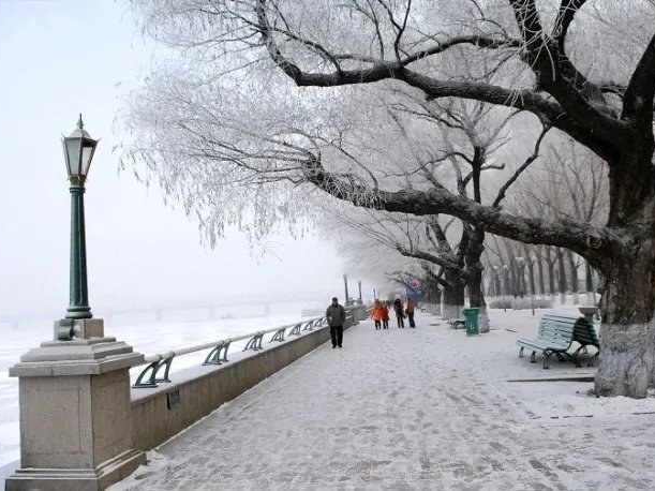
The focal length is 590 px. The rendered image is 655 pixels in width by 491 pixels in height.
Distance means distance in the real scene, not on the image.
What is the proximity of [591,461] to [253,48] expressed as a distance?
683 cm

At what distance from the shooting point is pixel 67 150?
6.20 metres

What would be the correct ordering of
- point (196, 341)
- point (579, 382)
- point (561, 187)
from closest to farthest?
point (579, 382) → point (196, 341) → point (561, 187)

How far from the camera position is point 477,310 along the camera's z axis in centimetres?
2223

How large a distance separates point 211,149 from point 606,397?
693 cm

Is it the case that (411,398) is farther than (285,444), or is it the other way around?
(411,398)

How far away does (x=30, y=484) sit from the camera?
544 cm

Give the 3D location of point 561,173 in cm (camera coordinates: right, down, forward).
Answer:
(1304, -404, 3334)

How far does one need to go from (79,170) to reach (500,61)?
719 cm

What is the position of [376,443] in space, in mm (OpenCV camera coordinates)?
(565, 2268, 6821)

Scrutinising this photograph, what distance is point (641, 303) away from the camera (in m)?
8.35

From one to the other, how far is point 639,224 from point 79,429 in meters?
7.62

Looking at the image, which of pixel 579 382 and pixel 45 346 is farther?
pixel 579 382

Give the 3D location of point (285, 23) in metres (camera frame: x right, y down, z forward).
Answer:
(-0.57, -3.02, 8.05)

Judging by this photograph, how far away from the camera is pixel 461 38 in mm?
8981

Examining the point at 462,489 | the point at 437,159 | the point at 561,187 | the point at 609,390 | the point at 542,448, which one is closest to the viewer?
the point at 462,489

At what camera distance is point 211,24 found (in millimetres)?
8252

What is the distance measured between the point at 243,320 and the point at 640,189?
5439 cm

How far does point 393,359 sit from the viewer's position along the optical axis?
15752mm

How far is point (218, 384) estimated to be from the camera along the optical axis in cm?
974

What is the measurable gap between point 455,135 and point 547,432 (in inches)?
617

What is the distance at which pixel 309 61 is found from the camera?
9.10 meters

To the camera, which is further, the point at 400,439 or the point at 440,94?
the point at 440,94
